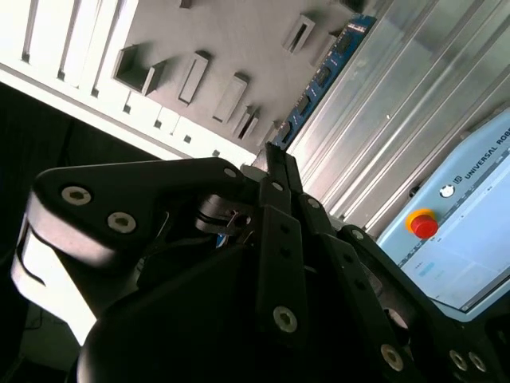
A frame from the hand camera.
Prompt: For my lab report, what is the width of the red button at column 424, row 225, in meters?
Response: approx. 0.028 meters

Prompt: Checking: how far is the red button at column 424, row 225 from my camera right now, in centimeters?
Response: approx. 38.2 centimeters

